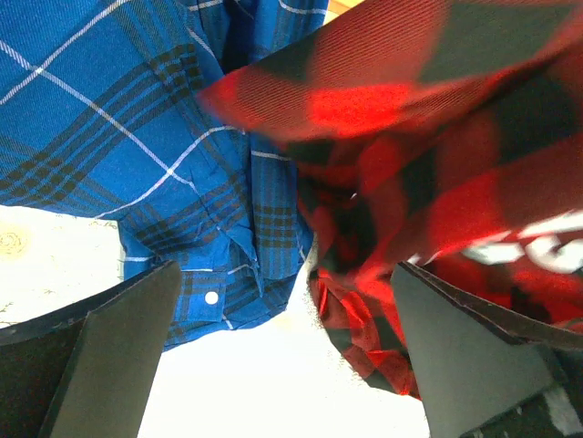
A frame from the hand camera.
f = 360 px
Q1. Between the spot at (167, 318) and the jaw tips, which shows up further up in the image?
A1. the jaw tips

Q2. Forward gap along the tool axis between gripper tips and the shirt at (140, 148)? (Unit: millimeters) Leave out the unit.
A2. 116

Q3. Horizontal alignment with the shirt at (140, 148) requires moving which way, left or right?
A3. left

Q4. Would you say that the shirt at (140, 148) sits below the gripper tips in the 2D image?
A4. no

